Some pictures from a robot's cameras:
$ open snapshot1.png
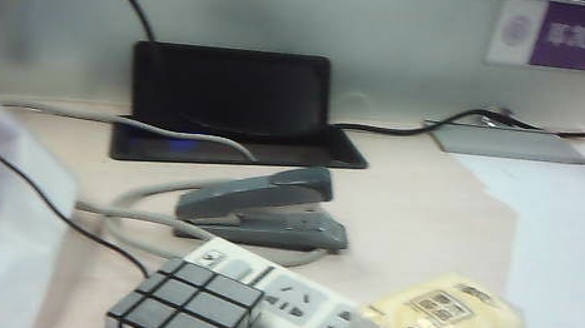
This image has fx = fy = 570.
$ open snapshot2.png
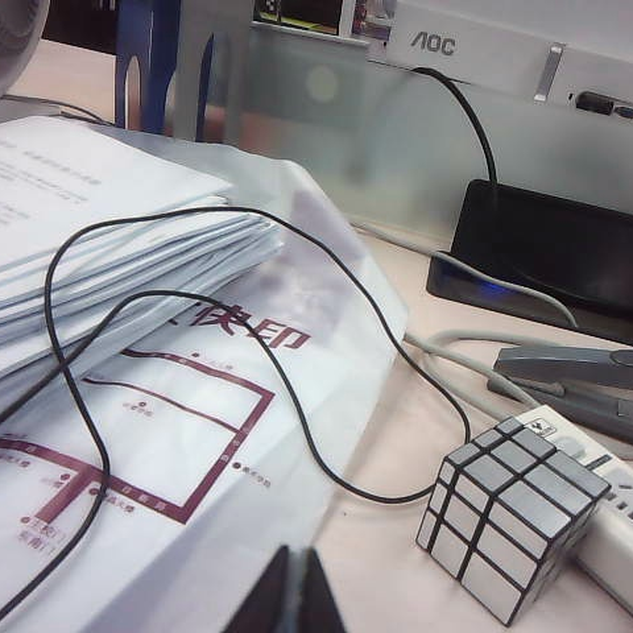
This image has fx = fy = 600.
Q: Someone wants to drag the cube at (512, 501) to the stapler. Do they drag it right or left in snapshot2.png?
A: right
